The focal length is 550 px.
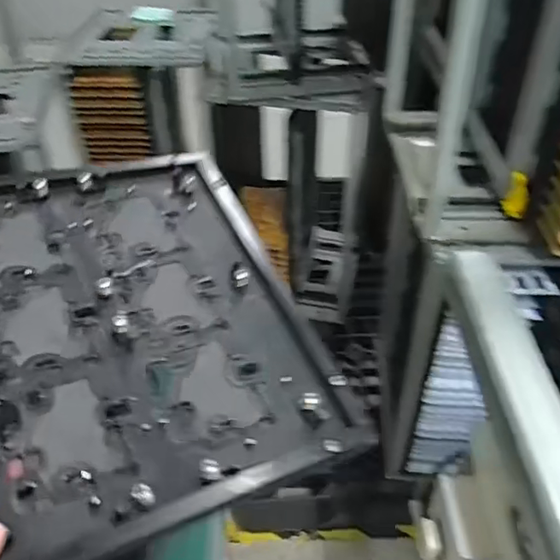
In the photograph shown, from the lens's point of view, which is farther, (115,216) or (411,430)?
(411,430)

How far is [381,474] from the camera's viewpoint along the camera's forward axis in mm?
1047

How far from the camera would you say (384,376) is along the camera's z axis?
118.3 centimetres

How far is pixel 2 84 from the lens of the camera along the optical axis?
102.4cm

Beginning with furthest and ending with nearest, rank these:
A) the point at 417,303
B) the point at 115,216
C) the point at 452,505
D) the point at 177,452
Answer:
the point at 417,303
the point at 452,505
the point at 115,216
the point at 177,452

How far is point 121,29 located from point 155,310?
0.986 metres

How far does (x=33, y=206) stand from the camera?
39.0cm

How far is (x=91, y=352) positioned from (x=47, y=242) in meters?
0.093

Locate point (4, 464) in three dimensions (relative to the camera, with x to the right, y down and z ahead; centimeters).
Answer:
(-13.9, 9.3, 27.9)

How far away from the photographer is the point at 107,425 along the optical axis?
30.3cm

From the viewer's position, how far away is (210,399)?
0.328 m

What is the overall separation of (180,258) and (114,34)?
3.087 feet

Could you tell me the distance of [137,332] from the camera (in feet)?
1.130

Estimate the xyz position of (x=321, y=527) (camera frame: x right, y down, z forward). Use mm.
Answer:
(80, 478, 1069)

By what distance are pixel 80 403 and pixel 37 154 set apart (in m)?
0.667

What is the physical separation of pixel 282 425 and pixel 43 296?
0.553 feet

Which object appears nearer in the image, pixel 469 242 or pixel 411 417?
pixel 469 242

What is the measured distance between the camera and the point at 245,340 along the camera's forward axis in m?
0.359

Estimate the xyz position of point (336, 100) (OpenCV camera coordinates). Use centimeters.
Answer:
(10.3, -32.6, 100.6)

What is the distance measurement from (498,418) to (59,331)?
14.87 inches

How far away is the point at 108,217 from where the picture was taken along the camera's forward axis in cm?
40.2

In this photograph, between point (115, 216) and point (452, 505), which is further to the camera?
point (452, 505)

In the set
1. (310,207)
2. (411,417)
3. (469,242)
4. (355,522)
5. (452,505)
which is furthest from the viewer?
(310,207)
